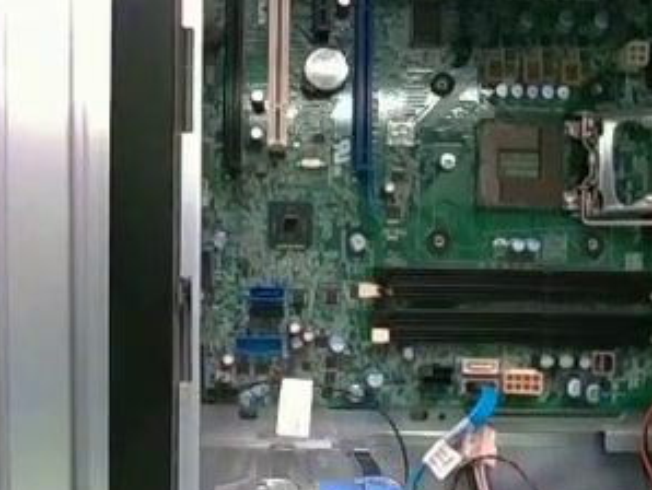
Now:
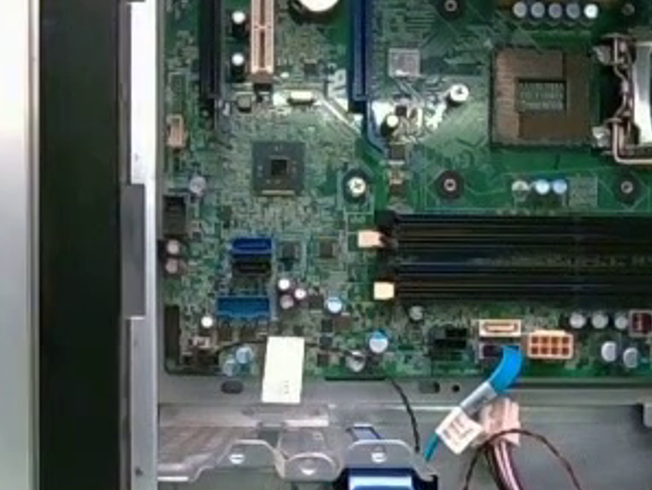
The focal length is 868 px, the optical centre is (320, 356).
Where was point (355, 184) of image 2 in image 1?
[357, 240]
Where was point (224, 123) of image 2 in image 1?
[243, 186]
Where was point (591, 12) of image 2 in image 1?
[564, 93]
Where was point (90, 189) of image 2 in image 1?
[150, 285]
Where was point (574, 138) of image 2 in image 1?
[547, 202]
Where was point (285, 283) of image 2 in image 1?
[295, 326]
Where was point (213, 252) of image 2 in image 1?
[233, 297]
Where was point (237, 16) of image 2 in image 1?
[256, 93]
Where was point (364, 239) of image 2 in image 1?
[364, 290]
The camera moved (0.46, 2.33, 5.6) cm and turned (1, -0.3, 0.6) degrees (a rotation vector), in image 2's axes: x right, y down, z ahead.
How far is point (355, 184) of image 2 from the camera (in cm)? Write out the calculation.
Same point in image 1: (357, 240)
Lens distortion: small
Corrected for the turn = (357, 240) rotated by (-1, 0.3, -0.6) degrees = (360, 255)
Parallax in y = 255 - 184 = 71 px
Pixels from centre = 255 - 356 = -101 px
Depth = (focal length * move down - pixels from centre * move ahead) / parallax = (868 * 2.33 - (-101) * 5.6) / 71 = (2022.44 - (-565.6)) / 71 = 2588.04 / 71 = 36.5 cm
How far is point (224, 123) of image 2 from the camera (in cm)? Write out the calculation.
Same point in image 1: (243, 186)
Lens distortion: small
Corrected for the turn = (243, 186) rotated by (-1, 0.3, -0.6) degrees = (246, 203)
Parallax in y = 203 - 123 = 80 px
Pixels from centre = 203 - 356 = -153 px
Depth = (focal length * move down - pixels from centre * move ahead) / parallax = (868 * 2.33 - (-153) * 5.6) / 80 = (2022.44 - (-856.8)) / 80 = 2879.24 / 80 = 36.0 cm
